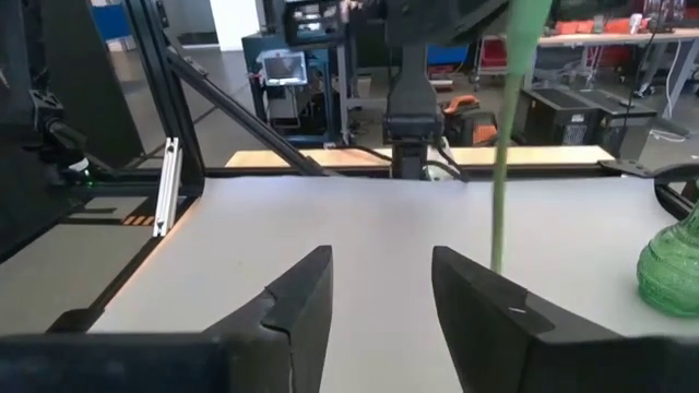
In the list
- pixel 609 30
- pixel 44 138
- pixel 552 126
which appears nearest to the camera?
pixel 44 138

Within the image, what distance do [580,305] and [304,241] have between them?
1.055ft

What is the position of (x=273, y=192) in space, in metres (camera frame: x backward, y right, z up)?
(-0.553, -0.121, 0.009)

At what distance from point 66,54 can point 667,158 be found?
3.983m

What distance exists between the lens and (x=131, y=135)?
106.97 inches

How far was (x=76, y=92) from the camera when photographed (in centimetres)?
218.4

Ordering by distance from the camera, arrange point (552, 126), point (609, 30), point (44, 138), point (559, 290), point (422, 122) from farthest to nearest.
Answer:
point (609, 30)
point (552, 126)
point (44, 138)
point (422, 122)
point (559, 290)

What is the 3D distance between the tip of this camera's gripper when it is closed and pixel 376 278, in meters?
0.307

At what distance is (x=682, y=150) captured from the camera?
8.241 ft

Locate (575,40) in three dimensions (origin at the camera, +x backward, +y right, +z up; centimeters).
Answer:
(-242.4, 155.2, 109.4)

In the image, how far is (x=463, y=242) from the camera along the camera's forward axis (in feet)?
1.474

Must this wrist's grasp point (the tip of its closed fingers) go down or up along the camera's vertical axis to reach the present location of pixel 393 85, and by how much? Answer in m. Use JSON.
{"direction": "up", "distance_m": 0.178}

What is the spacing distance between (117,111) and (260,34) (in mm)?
1227

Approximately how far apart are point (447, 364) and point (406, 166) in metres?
0.313

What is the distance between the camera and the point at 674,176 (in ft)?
1.713

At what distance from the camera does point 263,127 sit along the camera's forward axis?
0.535 metres

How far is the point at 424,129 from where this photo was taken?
0.506 meters

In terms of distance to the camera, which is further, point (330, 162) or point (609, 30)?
point (609, 30)

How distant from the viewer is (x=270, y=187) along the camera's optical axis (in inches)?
22.18

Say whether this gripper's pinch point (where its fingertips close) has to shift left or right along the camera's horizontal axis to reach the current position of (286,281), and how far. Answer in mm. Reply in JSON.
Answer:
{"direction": "left", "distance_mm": 25}

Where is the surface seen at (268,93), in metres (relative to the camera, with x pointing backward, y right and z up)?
(-2.590, -0.610, 0.773)

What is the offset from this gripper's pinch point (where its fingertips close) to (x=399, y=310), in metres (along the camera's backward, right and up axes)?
(-0.257, 0.039, -0.098)

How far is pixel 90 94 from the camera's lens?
7.564ft

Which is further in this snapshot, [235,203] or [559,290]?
[235,203]

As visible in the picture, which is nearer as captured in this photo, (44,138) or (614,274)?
(614,274)

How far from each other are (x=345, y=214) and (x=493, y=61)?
3.633 m

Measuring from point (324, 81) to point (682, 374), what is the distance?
261.7 cm
